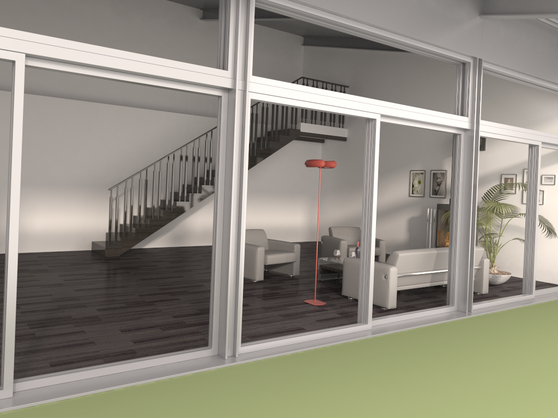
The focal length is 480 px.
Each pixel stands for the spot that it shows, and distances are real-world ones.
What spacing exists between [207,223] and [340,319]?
6456 millimetres

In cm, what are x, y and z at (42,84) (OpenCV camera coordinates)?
(-497, -222, 1013)

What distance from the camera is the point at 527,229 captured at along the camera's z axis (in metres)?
6.83

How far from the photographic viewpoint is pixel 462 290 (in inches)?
229

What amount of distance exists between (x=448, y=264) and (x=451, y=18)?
2916mm

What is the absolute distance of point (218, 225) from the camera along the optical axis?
3.98 meters

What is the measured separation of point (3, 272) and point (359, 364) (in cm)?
571

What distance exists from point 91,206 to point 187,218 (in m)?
2.11

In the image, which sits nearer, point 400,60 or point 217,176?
point 217,176

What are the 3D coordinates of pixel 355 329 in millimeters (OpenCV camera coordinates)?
(761, 1386, 4801)

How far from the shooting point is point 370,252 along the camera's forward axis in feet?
16.1

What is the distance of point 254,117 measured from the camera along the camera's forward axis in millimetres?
13114

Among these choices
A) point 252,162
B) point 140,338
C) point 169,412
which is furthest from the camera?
point 252,162

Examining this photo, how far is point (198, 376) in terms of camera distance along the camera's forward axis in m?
3.59

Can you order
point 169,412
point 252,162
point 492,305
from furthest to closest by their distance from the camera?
1. point 252,162
2. point 492,305
3. point 169,412

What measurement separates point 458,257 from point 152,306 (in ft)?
12.1

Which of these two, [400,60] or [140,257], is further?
[400,60]

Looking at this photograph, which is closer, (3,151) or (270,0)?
(270,0)

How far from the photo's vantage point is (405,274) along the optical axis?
19.6 ft

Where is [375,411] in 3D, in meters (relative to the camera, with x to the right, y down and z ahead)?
(0.63, 1.44, 3.15)

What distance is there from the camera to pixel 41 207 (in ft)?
30.4

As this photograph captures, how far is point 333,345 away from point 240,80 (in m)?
2.52

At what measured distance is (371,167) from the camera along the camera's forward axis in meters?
4.92
